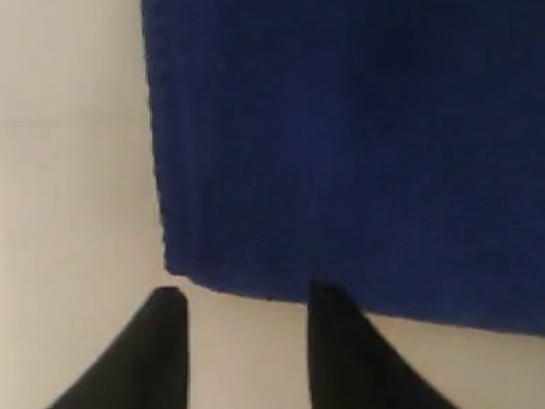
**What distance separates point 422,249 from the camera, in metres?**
~0.161 metres

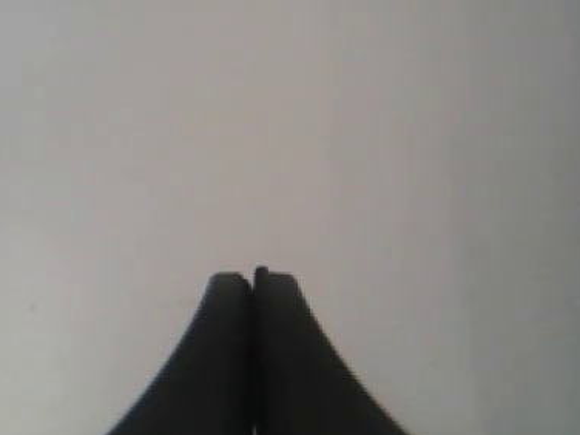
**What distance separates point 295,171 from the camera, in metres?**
~0.390 metres

